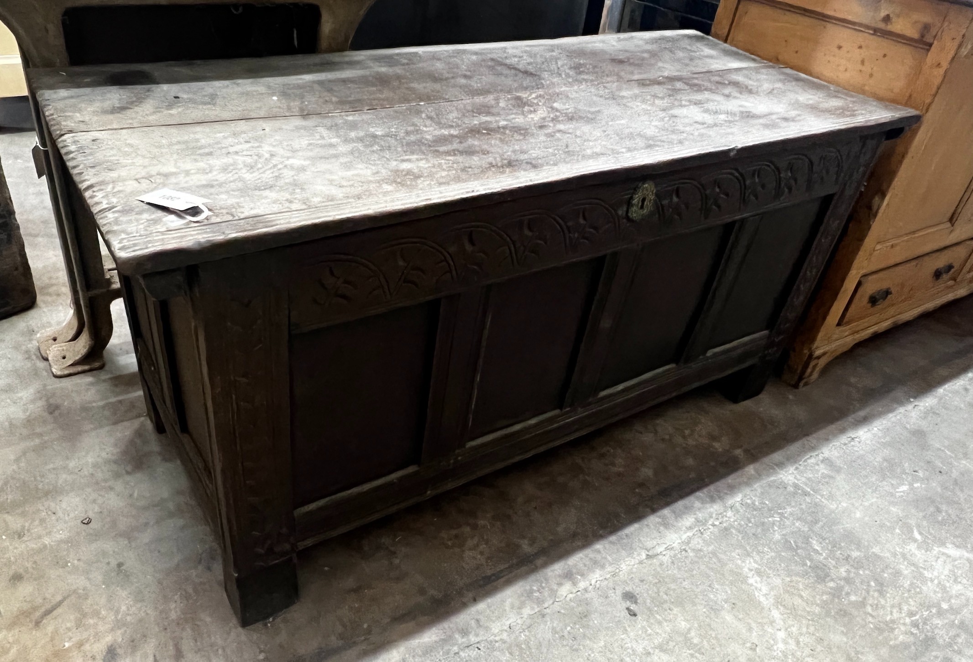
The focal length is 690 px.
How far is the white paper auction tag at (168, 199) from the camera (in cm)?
87.6
